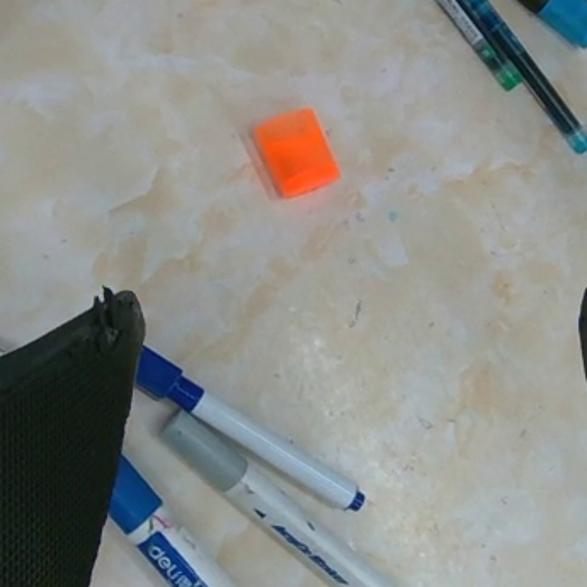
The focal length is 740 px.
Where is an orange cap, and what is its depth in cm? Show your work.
Position in the image: (291, 142)
Edge pixels: (280, 117), (311, 189)
Apparent span = √((311 - 280)² + (189 - 117)²) = 78 px
Real span ≈ 3.1 cm
Depth = focal length · real span / apparent span = 740 · 3.1 / 78 = 29.4 cm
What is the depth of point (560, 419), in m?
0.321
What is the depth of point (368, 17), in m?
0.345
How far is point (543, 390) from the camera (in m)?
0.322
